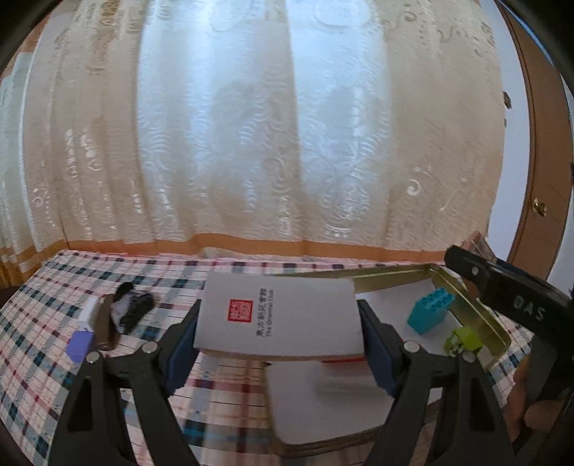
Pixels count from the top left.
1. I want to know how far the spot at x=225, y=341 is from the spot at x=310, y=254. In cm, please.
32 cm
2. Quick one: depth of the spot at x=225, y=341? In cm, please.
9 cm
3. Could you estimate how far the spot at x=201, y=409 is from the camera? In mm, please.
147 mm
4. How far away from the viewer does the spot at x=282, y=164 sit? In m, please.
0.31 m
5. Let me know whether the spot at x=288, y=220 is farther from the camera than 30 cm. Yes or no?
yes
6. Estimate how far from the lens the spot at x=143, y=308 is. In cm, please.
24 cm
